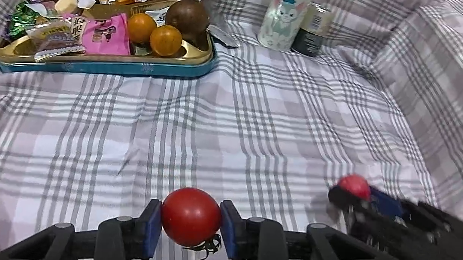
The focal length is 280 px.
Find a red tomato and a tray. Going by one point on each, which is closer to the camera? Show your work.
Red tomato: at (191, 216), depth ≈ 13.4 cm
Tray: at (104, 65), depth ≈ 32.1 cm
Comparison: 13.4 < 32.1
Closer: red tomato
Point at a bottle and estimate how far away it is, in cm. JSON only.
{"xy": [289, 5], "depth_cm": 39.2}
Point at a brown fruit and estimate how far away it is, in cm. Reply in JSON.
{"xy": [187, 15], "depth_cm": 34.9}
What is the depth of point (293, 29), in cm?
42.7
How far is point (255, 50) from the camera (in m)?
0.421
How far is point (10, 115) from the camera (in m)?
0.268
